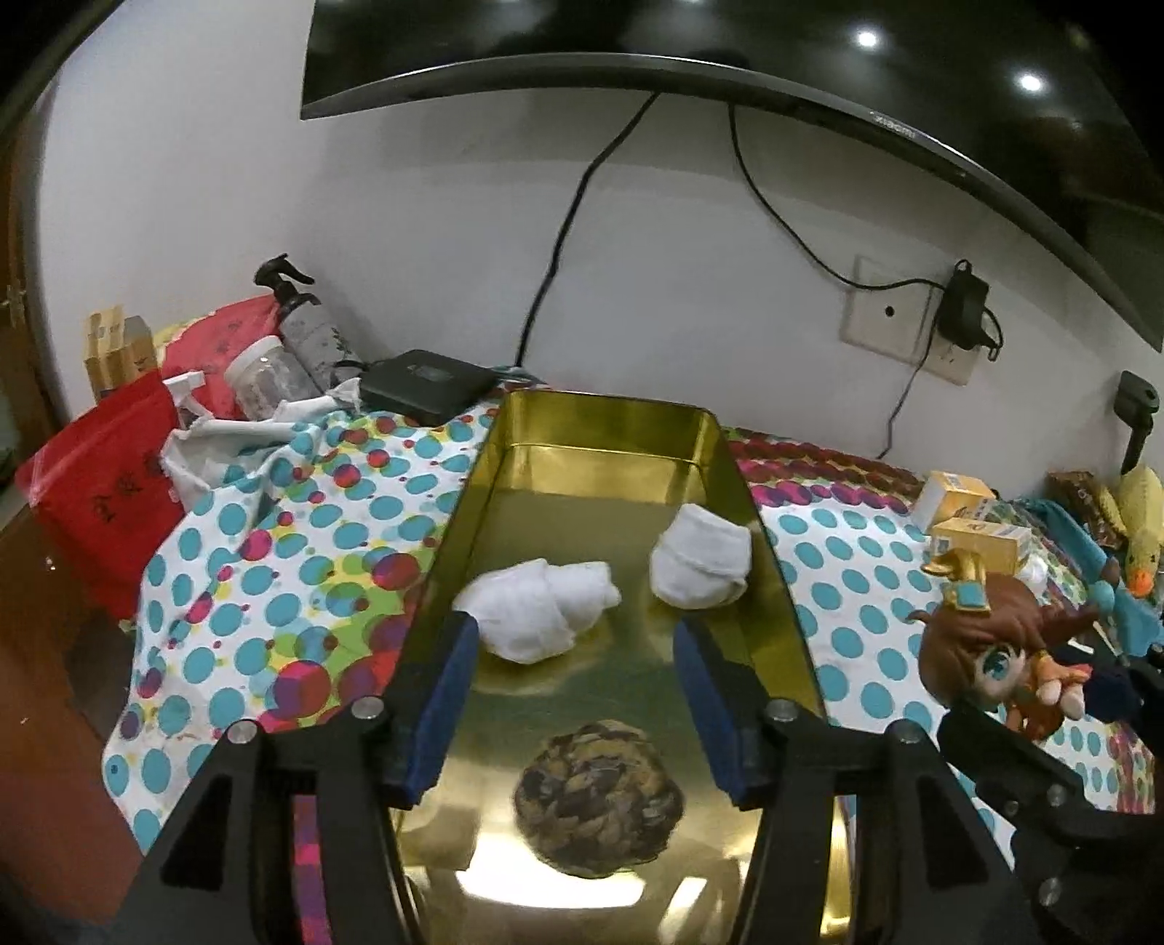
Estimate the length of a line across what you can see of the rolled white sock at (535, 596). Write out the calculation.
Real span ~ 4.6 cm
Opposite edges: (525, 561), (553, 657)
Span in pixels = sqrt((553 - 525)**2 + (657 - 561)**2) = 100 px
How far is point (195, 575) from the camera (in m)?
0.229
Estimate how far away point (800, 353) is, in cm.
37.4
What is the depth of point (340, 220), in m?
0.375
